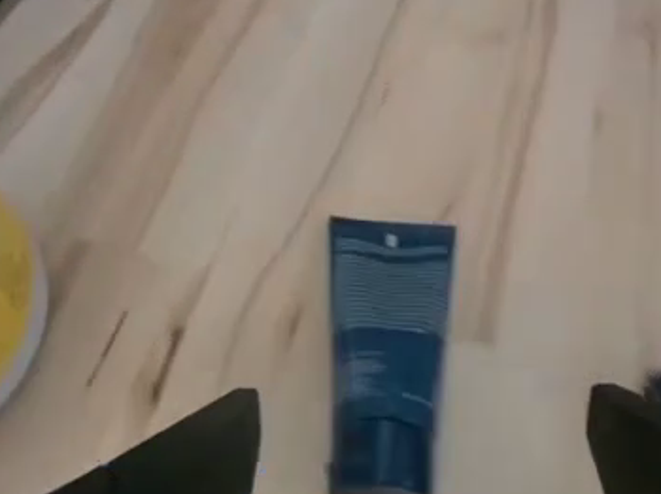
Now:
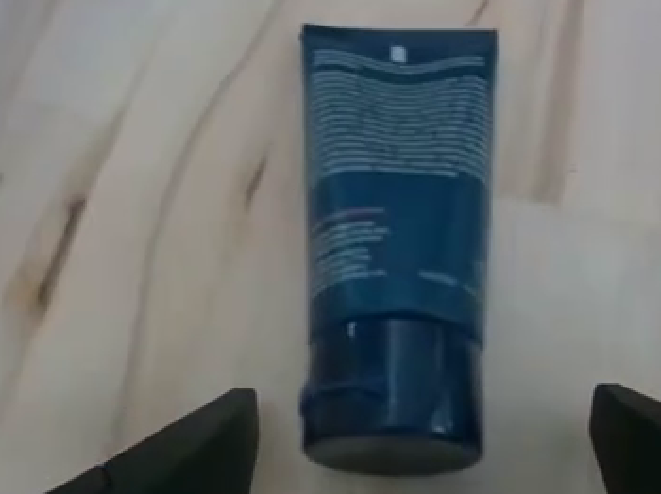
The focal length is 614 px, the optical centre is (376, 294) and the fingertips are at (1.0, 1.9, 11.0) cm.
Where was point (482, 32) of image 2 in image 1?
[446, 228]
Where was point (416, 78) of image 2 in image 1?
[402, 259]
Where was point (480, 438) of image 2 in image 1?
[430, 492]
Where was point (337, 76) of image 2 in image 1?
[352, 258]
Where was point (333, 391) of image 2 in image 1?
[346, 461]
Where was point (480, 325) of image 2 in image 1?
[435, 425]
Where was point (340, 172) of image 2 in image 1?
[353, 327]
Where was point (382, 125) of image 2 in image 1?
[380, 297]
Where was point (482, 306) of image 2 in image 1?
[437, 413]
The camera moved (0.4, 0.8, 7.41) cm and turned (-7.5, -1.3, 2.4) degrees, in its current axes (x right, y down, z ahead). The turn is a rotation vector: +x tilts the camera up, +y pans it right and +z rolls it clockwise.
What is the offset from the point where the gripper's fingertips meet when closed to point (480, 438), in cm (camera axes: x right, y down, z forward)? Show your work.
In image 1: (430, 492)
Lens distortion: small
With the camera's turn undone = (430, 492) rotated by (7.5, 1.3, -2.4) degrees = (448, 404)
Parallax in y = 404 - 438 = -34 px
Pixels from centre = 404 - 294 = 110 px
Depth = (focal length × move down - pixels from centre × move ahead) / parallax = (614 × 0.8 - 110 × 7.41) / (-34) = (491.2 - 815.1) / (-34) = -323.9 / (-34) = 9.5 cm
Right of the camera = (x - centre x) × depth / focal length = (480 - 376) × 9.5 / 614 = 1.6 cm
Down from the camera = (y - centre y) × depth / focal length = (438 - 294) × 9.5 / 614 = 2.2 cm
Offset = (right, down, depth) - fingertips = (1.6, 2.2, 9.5) - (1.0, 1.9, 11.0) = (0.6, 0.3, -1.5) cm
Between the fingers? yes
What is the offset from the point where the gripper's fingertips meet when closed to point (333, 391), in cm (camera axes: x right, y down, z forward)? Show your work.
In image 1: (346, 461)
Lens distortion: small
With the camera's turn undone = (346, 461) rotated by (7.5, 1.3, -2.4) degrees = (366, 378)
Parallax in x = 366 - 333 = 33 px
Pixels from centre = 366 - 376 = -10 px
Depth = (focal length × move right - pixels from centre × move ahead) / parallax = (614 × 0.4 - (-10) × 7.41) / 33 = (245.6 - (-74.1)) / 33 = 319.7 / 33 = 9.7 cm
Right of the camera = (x - centre x) × depth / focal length = (333 - 376) × 9.7 / 614 = -0.7 cm
Down from the camera = (y - centre y) × depth / focal length = (391 - 294) × 9.7 / 614 = 1.5 cm
Offset = (right, down, depth) - fingertips = (-0.7, 1.5, 9.7) - (1.0, 1.9, 11.0) = (-1.7, -0.4, -1.3) cm
Between the fingers? yes
